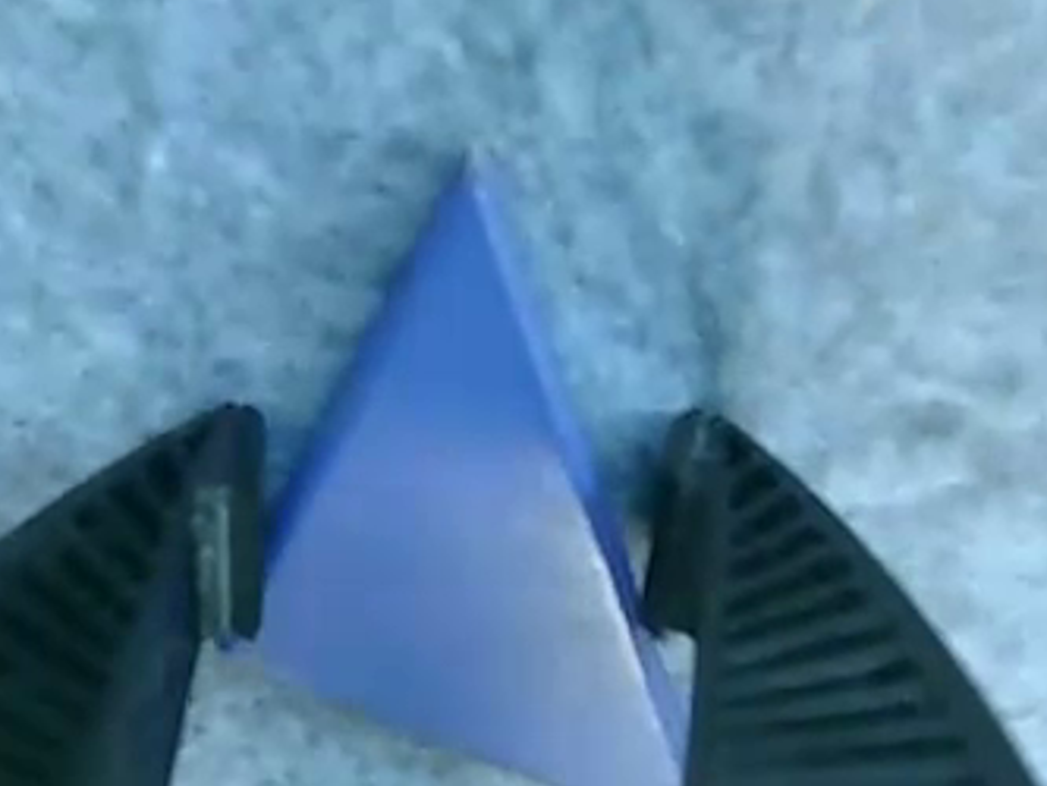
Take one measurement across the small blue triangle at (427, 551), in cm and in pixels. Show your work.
Actual size ≈ 2.9 cm
Edge pixels: (264, 614), (599, 485)
Size in the image = √((599 − 264)² + (614 − 485)²) = 359 px
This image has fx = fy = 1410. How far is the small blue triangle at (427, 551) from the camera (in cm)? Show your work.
Distance = focal length × actual size / size in the image = 1410 × 2.9 / 359 = 11.4 cm
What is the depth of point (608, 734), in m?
0.116
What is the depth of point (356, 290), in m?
0.113
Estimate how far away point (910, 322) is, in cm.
11.3
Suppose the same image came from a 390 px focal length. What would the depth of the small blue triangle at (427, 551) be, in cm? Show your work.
Distance = focal length × actual size / size in the image = 390 × 2.9 / 359 = 3.2 cm
